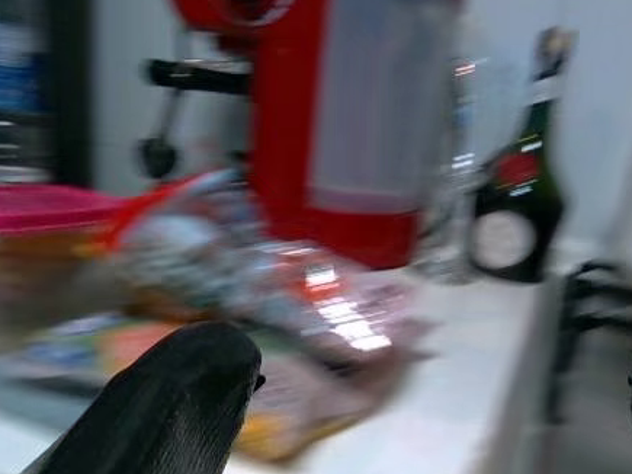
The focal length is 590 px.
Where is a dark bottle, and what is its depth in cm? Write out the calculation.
Pixel: (517, 202)
Edge pixels: (497, 277), (570, 34)
Span in pixels = √((570 - 497)² + (277 - 34)²) = 254 px
Physical span ≈ 23.9 cm
Distance from the camera = focal length · physical span / span in pixels = 590 · 23.9 / 254 = 55.5 cm
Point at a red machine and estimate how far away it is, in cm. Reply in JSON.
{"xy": [346, 42], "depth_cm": 47.4}
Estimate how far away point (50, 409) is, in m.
0.222
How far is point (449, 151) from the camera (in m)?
0.603
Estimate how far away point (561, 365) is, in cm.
33.4
